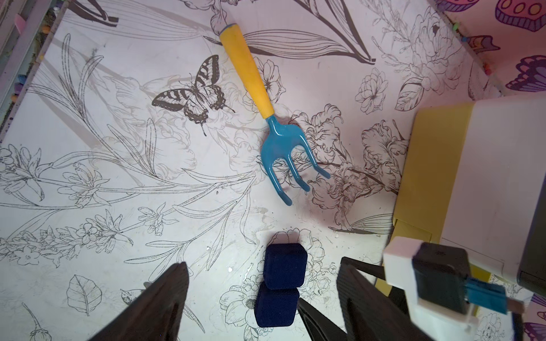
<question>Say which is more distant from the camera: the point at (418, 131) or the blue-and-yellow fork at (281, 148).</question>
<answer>point at (418, 131)</answer>
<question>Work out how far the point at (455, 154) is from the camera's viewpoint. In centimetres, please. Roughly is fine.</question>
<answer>26</answer>
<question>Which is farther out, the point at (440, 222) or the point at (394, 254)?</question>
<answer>point at (440, 222)</answer>
